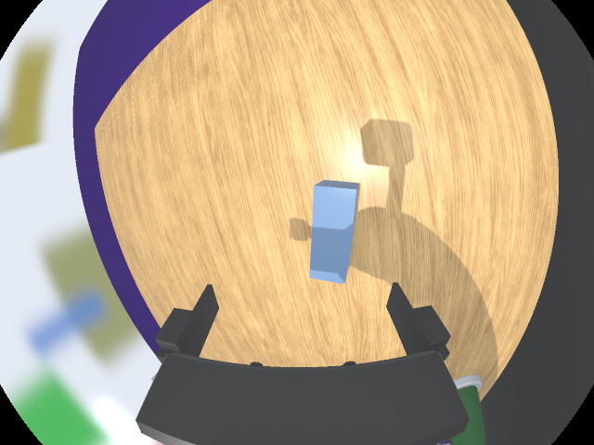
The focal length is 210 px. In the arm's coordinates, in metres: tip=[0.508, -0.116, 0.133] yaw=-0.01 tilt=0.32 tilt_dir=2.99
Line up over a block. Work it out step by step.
Block: at (332, 229)
Spot straight below the gripper: (332, 239)
Error right in the picture ≈ 0.000 m
Error up in the picture ≈ 0.010 m
Picture right, in the arm's axes = (cos(yaw), sin(yaw)) = (cos(-0.01), sin(-0.01)) = (1.000, -0.010)
Picture up, in the arm's axes = (-sin(yaw), cos(yaw)) = (0.010, 1.000)
Move = error right · picture right + error up · picture up = 0.000 · (1.000, -0.010) + 0.010 · (0.010, 1.000) = (0.000, 0.010) m
Target = tip + move = (0.508, -0.116) + (0.000, 0.010) = (0.508, -0.106) m
Distance to move = √(0.000² + 0.010²) = 0.010 m
Lined up before the move (within 0.02 m)? 0.010 < 0.02, so yes
